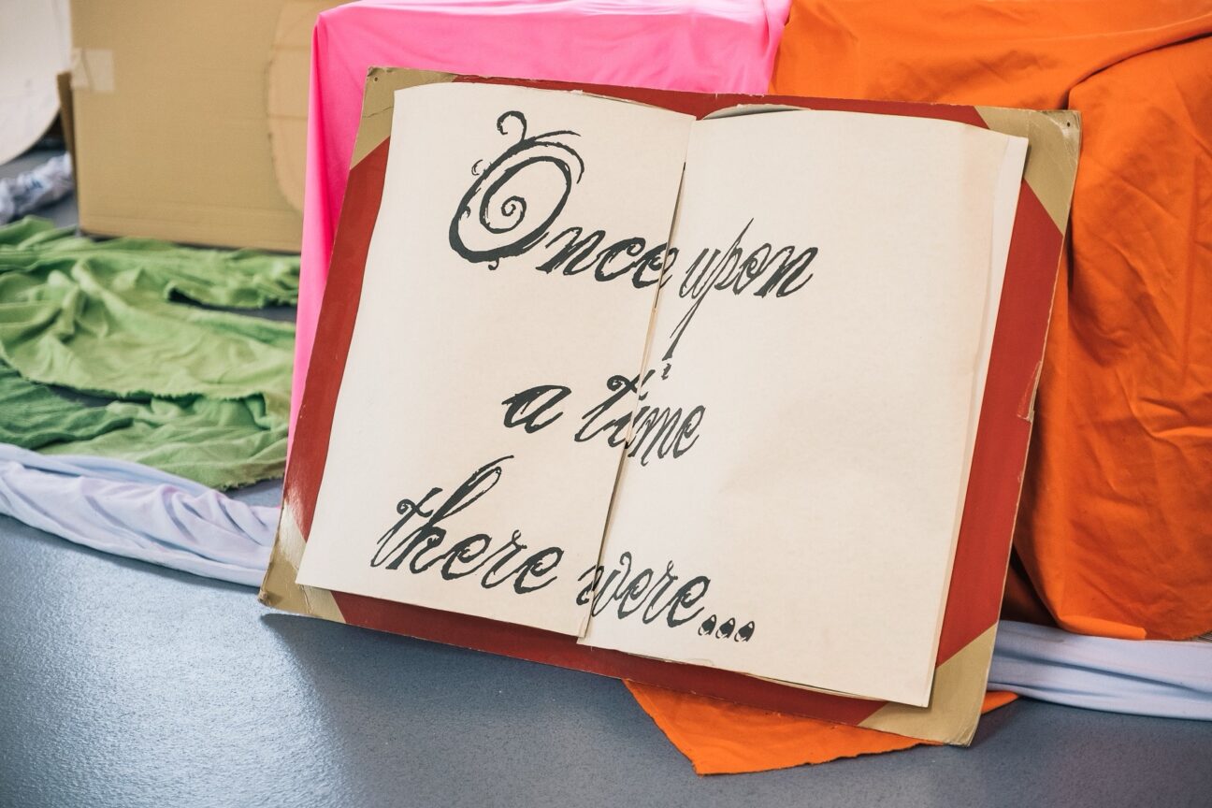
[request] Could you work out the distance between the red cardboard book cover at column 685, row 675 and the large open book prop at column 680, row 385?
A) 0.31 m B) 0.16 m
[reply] A
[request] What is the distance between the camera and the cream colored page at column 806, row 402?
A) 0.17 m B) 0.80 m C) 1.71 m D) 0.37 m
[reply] C
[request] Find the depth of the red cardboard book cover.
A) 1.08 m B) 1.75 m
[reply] B
